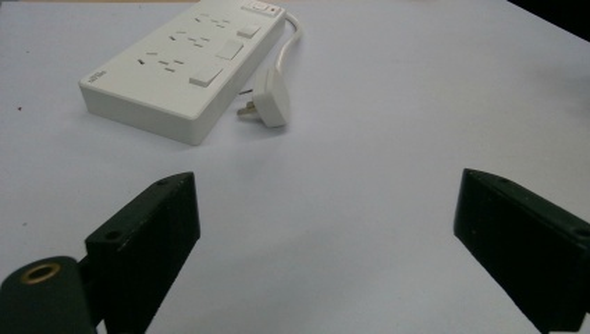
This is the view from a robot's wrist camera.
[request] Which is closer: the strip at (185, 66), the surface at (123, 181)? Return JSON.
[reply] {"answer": "surface at (123, 181)"}
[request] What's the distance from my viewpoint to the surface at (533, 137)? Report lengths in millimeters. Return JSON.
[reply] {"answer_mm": 291}
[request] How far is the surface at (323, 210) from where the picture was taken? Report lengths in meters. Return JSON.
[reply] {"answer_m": 0.192}
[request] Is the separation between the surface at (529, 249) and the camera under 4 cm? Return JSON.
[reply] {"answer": false}
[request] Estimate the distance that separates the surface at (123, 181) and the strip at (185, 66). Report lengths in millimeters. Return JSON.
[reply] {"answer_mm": 101}
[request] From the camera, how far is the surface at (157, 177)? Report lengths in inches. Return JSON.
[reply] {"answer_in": 7.5}
